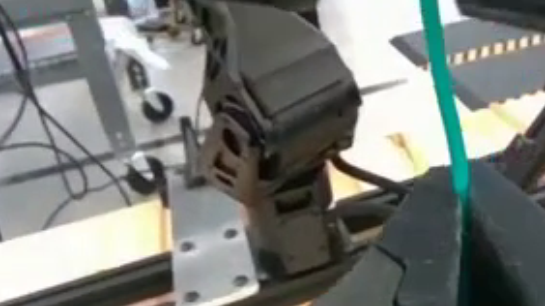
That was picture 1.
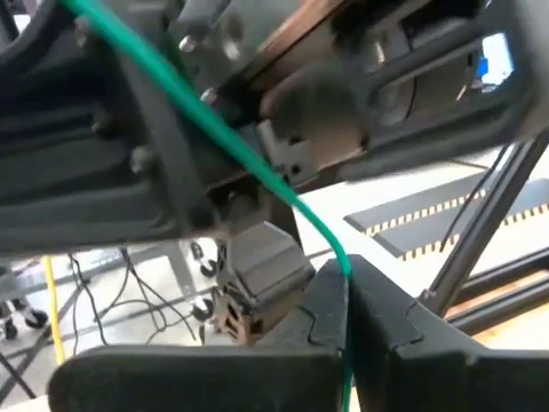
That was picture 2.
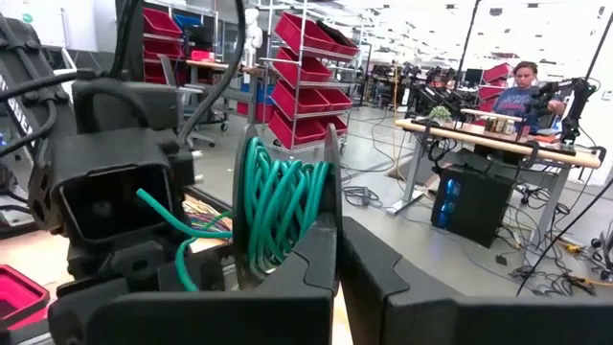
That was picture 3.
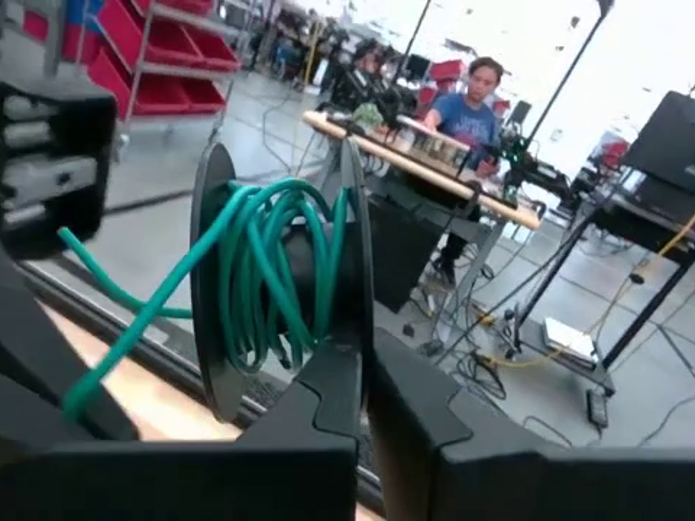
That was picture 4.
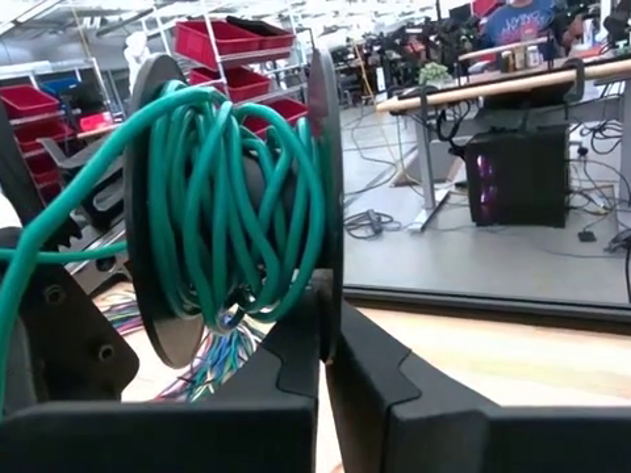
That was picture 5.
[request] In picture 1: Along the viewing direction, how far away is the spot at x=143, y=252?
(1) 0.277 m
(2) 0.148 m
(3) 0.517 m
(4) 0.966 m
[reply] (3)
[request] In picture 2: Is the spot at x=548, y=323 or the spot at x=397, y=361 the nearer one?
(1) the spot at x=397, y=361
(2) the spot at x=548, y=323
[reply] (1)
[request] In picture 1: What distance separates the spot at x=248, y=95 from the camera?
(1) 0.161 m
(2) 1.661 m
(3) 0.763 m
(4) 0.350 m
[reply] (4)
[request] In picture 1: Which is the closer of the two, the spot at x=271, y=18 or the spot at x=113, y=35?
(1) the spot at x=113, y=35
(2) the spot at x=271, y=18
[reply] (2)
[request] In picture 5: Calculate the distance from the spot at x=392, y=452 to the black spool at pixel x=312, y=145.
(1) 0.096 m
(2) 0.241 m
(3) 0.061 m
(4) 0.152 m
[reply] (3)
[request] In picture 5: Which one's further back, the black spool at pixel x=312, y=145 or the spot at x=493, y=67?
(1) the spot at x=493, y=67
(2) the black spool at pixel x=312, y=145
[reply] (1)
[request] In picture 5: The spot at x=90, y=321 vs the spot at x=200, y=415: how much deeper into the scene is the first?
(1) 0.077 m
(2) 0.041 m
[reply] (1)
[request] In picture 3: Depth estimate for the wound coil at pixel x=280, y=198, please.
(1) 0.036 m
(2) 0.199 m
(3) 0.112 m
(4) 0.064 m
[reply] (3)
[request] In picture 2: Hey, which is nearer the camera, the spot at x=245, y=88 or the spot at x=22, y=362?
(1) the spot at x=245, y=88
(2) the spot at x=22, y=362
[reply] (1)
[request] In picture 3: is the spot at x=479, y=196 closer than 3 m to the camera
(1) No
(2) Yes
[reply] (2)
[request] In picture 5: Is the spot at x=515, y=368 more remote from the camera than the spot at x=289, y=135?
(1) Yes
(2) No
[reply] (1)
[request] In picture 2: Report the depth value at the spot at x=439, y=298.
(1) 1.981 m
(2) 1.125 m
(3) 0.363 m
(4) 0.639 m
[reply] (3)
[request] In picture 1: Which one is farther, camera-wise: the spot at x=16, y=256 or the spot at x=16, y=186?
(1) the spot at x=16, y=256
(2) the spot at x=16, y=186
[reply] (2)
